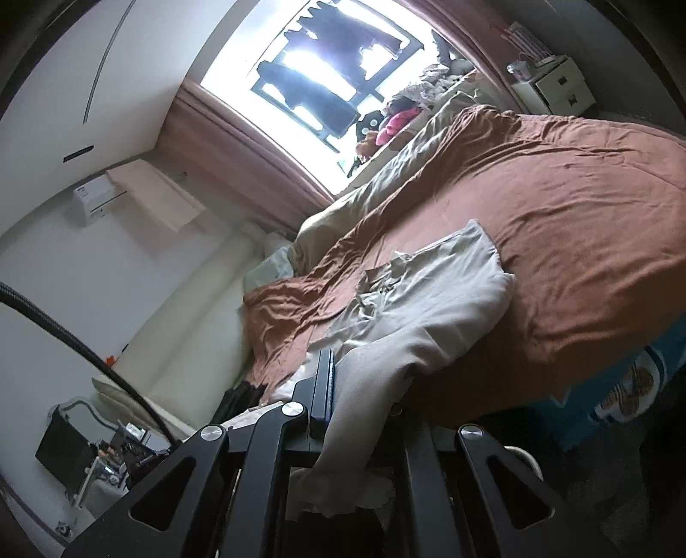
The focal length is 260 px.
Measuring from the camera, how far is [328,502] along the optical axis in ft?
0.256

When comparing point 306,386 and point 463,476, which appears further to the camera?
point 306,386

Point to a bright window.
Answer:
[326, 68]

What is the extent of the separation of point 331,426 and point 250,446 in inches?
1.02

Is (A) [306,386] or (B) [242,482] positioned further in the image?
(A) [306,386]

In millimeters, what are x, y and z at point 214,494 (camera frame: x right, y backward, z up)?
(-32, -48, -51)

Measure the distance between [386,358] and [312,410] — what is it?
0.031 meters

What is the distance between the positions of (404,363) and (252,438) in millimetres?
54

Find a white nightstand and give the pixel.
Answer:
[553, 85]

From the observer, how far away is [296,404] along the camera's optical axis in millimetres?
86

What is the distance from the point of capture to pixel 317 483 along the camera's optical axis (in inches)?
3.10

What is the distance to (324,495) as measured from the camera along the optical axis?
7.8 centimetres

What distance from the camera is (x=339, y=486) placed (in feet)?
0.251

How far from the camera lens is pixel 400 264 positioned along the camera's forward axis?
24.6cm

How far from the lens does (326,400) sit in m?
0.091

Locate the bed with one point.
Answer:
(579, 223)

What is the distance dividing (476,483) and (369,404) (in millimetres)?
41

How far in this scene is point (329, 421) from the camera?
0.080 metres

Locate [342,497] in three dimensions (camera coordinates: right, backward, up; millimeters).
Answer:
(1, -77, -75)
